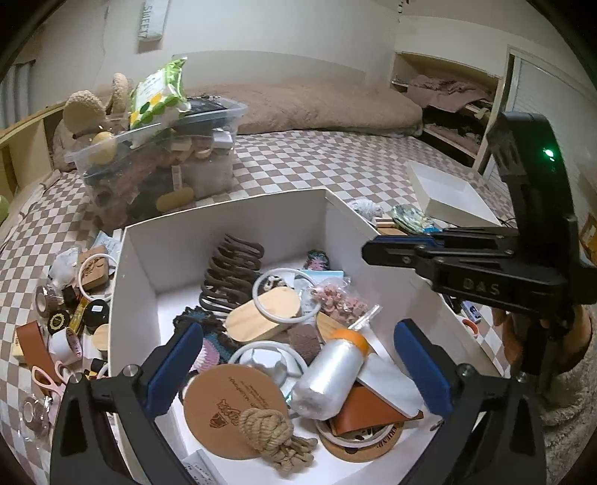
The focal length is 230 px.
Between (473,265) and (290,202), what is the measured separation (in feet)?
0.762

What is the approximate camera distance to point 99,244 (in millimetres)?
289

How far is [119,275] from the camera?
16.5 cm

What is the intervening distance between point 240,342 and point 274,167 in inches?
20.39

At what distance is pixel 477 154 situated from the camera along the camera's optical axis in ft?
2.991

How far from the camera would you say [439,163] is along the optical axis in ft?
2.998

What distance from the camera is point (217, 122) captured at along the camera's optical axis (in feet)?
1.245

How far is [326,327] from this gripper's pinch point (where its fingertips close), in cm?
13.3

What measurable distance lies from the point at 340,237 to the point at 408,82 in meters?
1.607

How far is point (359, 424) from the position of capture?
0.536 feet

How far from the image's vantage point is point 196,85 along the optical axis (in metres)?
0.829

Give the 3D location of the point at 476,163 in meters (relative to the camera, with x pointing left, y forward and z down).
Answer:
(-0.990, 0.893, -0.507)

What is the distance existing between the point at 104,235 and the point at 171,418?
34.6 centimetres

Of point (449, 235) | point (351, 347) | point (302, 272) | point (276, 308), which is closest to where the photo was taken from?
point (449, 235)

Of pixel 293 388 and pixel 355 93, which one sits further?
pixel 355 93

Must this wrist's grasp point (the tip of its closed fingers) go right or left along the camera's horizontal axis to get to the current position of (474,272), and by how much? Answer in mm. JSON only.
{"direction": "right", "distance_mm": 89}

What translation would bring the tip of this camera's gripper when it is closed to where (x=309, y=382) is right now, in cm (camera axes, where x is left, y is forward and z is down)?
(-1.1, 3.5, 6.7)

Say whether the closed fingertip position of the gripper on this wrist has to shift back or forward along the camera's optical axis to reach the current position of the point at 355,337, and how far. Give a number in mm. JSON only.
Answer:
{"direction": "forward", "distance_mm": 74}

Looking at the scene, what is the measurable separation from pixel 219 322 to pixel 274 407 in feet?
0.364

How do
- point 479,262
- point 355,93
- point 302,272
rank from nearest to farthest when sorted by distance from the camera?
point 479,262, point 302,272, point 355,93

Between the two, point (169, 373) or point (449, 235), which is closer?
point (169, 373)

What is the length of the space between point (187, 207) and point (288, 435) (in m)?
0.458

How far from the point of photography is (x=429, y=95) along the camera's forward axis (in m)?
0.978

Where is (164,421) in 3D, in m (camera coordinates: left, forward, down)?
(0.121, 0.143, 0.150)

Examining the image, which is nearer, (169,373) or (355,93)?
(169,373)

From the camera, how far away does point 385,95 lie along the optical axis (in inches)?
41.79

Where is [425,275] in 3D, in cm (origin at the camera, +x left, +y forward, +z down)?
(-7.9, 12.4, 1.2)
